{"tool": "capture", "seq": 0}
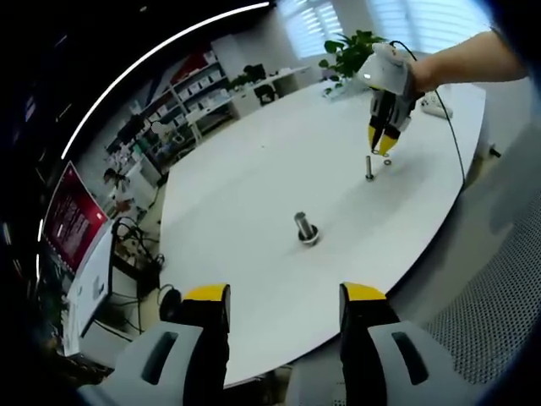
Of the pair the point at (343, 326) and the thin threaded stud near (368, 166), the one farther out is the thin threaded stud near (368, 166).
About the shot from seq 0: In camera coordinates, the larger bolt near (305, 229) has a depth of 293 mm.
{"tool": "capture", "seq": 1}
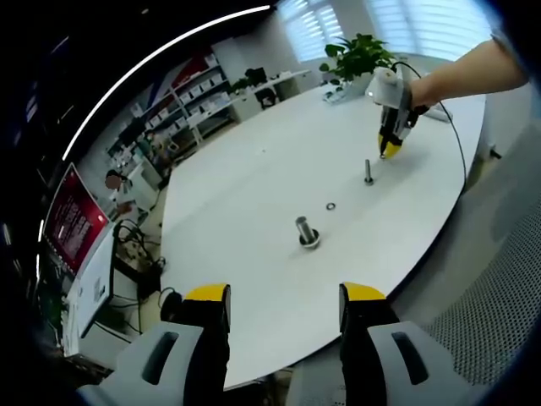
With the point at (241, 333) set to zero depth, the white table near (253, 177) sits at 306 mm.
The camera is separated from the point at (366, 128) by 527 mm.
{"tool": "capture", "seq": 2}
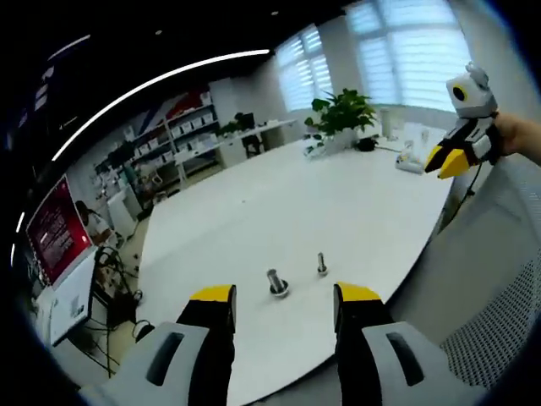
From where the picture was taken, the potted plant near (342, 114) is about 886 mm away.
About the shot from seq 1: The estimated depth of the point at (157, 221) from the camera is 2443 mm.
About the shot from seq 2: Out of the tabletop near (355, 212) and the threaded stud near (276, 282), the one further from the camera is the tabletop.
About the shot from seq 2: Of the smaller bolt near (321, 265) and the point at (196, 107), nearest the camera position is the smaller bolt near (321, 265).
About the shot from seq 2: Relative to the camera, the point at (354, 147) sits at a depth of 1002 mm.
